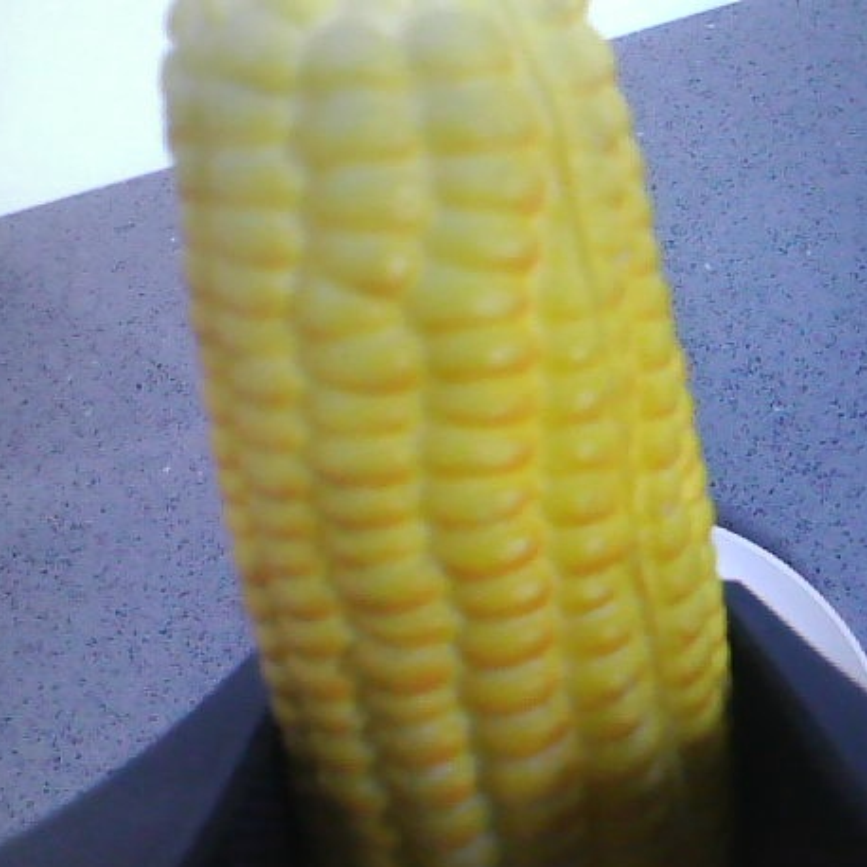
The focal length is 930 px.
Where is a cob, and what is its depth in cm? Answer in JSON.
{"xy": [451, 407], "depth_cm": 7.5}
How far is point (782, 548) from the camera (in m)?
0.401
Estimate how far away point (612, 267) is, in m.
0.080
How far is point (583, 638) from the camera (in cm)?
8.3
